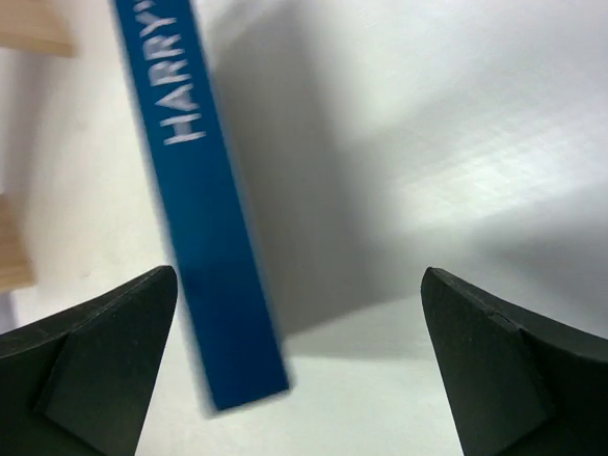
<question>Is the spot at pixel (405,393) further back in the scene than the spot at pixel (440,103)?</question>
<answer>yes</answer>
<question>Is the spot at pixel (7,413) further back in the scene than the spot at pixel (153,262)?</question>
<answer>no</answer>
<question>Is the spot at pixel (407,172) further back in the scene than the spot at pixel (287,37)?</question>
<answer>no</answer>
<question>Camera-to-spot at pixel (527,235) range?</question>
<answer>approx. 6.0 inches</answer>
